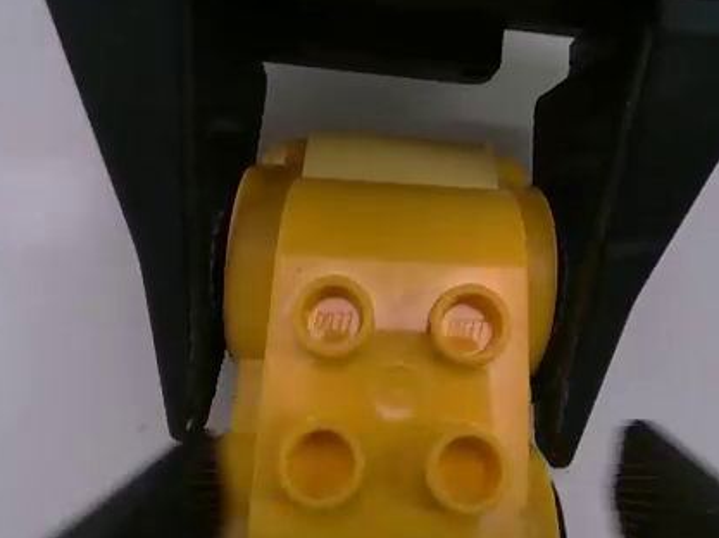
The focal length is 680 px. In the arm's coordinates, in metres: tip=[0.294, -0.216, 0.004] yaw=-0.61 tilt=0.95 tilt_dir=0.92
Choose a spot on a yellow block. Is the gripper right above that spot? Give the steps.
Yellow block: at (390, 297)
Going straight down, the gripper lands at: (421, 462)
Offset right in the picture ≈ -0.006 m
Offset up in the picture ≈ 0.017 m
Picture right, in the arm's axes = (cos(yaw), sin(yaw)) = (cos(-0.61), sin(-0.61)) = (0.820, -0.573)
Picture up, in the arm's axes = (-sin(yaw), cos(yaw)) = (0.573, 0.820)
Move = offset right × picture right + offset up × picture up = -0.006 × (0.820, -0.573) + 0.017 × (0.573, 0.820) = (0.005, 0.017) m
Target = tip + move = (0.294, -0.216) + (0.005, 0.017) = (0.299, -0.199) m
Distance to move = √(0.005² + 0.017²) = 0.018 m
Lined up (within 0.02 m)? 0.018 < 0.02, so yes
